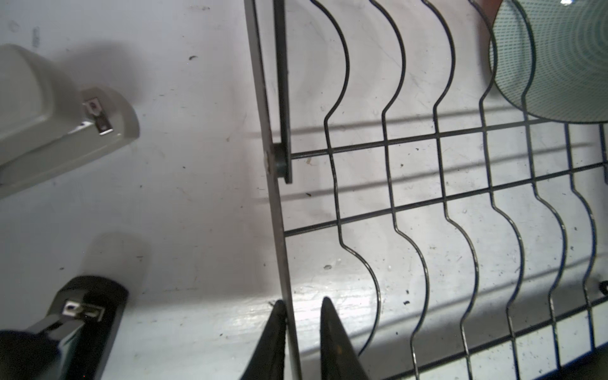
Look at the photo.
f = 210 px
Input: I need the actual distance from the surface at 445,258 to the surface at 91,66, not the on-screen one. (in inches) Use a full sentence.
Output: distance from the surface at 445,258 to the surface at 91,66 is roughly 9.6 in
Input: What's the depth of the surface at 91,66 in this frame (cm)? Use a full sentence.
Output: Measured from the camera, the surface at 91,66 is 11.7 cm away.
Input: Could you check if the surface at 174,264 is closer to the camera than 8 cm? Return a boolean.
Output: false
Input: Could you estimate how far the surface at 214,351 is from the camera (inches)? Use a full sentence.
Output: Along the camera's viewing axis, the surface at 214,351 is 5.0 in out.
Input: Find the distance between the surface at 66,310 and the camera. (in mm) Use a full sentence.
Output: The camera sees the surface at 66,310 at a depth of 106 mm.
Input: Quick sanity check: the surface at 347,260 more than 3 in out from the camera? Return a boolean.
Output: true
